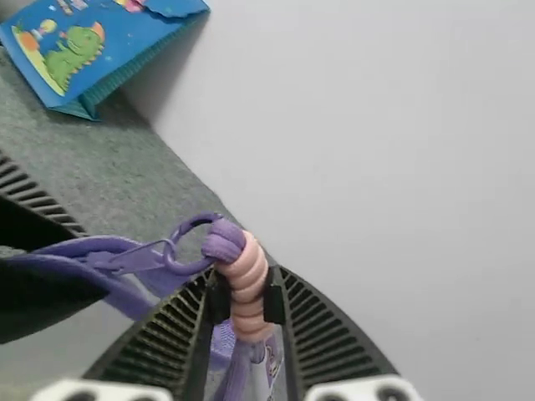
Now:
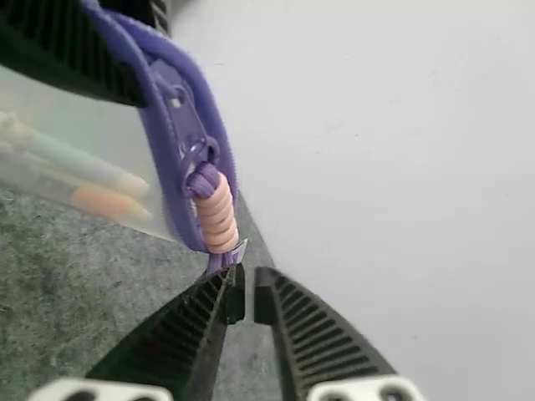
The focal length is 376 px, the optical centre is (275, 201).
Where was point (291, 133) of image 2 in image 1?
[288, 182]
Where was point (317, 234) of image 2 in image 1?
[346, 267]
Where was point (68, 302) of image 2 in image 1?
out of view
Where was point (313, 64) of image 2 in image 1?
[284, 114]
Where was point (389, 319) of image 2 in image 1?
[447, 330]
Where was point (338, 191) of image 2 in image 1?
[350, 221]
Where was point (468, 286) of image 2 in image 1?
[512, 275]
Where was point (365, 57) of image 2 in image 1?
[326, 91]
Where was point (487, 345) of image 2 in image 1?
out of view
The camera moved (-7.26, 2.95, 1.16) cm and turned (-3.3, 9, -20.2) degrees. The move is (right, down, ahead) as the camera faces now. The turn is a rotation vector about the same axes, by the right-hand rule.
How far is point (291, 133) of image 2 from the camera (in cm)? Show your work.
Match in image 1: (288, 182)
Lens distortion: small
Corrected for the turn = (288, 182) rotated by (3.3, -9, 20.2) degrees = (240, 156)
Disparity in x = 240 - 291 = -51 px
Pixels from centre = 240 - 275 = -35 px
Depth = (focal length * move right - pixels from centre * move ahead) / disparity = (376 * (-7.26) - (-35) * 1.16) / (-51) = (-2729.76 - (-40.6)) / (-51) = -2689.16 / (-51) = 52.7 cm
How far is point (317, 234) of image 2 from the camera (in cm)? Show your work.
Match in image 1: (346, 267)
Lens distortion: small
Corrected for the turn = (346, 267) rotated by (3.3, -9, 20.2) degrees = (264, 254)
Disparity in x = 264 - 317 = -53 px
Pixels from centre = 264 - 275 = -11 px
Depth = (focal length * move right - pixels from centre * move ahead) / disparity = (376 * (-7.26) - (-11) * 1.16) / (-53) = (-2729.76 - (-12.76)) / (-53) = -2717 / (-53) = 51.3 cm
